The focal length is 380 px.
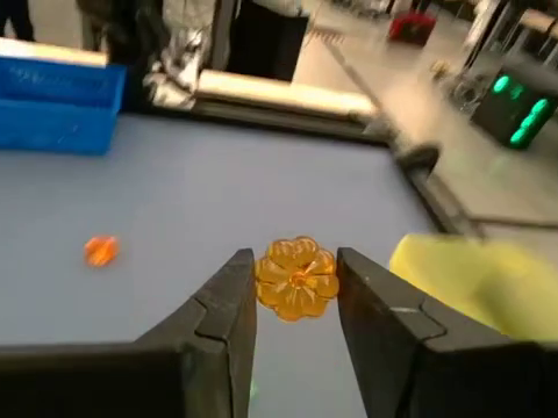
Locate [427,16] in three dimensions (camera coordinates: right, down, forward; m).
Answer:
(1.764, -2.299, 4.592)

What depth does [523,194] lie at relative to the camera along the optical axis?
8.198 feet

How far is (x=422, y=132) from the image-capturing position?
294.5 cm

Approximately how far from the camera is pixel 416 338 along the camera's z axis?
62mm

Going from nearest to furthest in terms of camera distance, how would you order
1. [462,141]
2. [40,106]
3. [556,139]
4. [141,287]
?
[141,287] < [40,106] < [462,141] < [556,139]

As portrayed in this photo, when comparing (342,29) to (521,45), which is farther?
(342,29)

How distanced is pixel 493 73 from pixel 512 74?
635 mm

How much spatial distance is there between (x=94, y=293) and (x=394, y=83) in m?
3.935

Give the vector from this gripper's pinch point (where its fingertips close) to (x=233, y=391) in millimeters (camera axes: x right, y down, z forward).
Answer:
(-13, 16, -41)

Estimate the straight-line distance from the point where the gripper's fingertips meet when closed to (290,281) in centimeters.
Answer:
0.9

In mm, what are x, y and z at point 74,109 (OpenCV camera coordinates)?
(-193, -94, 346)

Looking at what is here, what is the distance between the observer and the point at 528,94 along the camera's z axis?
2.930 m

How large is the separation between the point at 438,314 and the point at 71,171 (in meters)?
0.383

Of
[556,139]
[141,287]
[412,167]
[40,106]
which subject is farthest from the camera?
[556,139]

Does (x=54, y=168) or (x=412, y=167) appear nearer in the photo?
(x=54, y=168)

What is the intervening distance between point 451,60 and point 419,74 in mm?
529

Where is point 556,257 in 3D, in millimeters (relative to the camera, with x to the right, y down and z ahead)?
(1420, 248, 2015)

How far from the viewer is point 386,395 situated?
0.074 m

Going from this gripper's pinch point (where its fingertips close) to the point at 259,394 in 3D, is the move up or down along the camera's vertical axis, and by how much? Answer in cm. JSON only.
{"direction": "down", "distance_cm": 10.1}

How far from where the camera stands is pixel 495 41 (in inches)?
147.26

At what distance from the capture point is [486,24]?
148.61 inches

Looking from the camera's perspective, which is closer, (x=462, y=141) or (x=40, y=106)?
(x=40, y=106)

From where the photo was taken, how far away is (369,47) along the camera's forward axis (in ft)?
14.758

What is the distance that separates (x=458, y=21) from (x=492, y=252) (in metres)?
5.732

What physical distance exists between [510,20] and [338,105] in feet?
12.801

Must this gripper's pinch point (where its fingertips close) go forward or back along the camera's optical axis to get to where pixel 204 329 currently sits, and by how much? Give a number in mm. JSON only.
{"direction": "back", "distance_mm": 47}

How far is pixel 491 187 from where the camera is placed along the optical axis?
247.2cm
